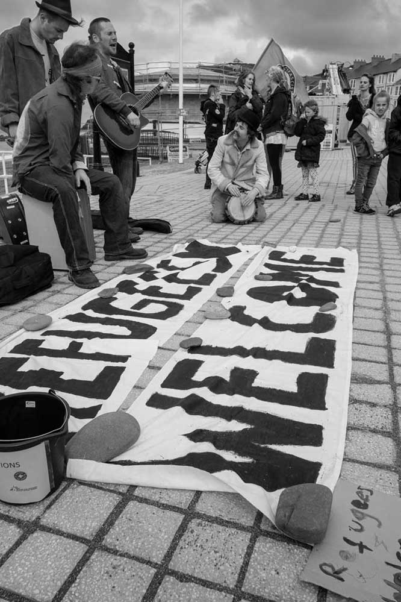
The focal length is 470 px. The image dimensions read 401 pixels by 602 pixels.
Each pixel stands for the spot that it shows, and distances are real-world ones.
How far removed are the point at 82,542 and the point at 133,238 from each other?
14.3 feet

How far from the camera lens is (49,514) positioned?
1.71 metres

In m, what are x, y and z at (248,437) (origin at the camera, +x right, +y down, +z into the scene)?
(0.22, 0.61, 2.07)

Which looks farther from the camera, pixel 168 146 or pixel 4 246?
pixel 168 146

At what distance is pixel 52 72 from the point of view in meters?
4.75

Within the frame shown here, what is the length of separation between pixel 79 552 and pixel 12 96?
4261mm

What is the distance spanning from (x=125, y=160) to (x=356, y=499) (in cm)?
482

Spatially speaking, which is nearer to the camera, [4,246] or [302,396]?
[302,396]

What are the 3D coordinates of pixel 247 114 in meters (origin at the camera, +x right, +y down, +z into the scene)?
(0.61, -2.40, 6.02)

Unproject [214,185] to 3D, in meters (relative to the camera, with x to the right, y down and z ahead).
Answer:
(0.21, -1.68, 6.79)

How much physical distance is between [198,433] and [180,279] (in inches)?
90.8

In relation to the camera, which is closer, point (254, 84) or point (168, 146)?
point (254, 84)

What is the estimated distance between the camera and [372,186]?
726 centimetres

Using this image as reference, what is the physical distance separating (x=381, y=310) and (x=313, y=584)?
2514 mm

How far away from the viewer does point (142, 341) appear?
301cm

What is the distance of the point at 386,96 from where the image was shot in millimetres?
6594

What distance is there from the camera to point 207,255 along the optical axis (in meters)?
4.98

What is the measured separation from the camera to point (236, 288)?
404 centimetres

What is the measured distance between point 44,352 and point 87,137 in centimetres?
1213

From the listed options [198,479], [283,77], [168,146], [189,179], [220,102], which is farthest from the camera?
[168,146]

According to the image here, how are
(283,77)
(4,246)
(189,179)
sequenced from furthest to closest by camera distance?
1. (189,179)
2. (283,77)
3. (4,246)

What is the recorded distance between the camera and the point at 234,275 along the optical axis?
440cm

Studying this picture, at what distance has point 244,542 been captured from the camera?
1587 mm
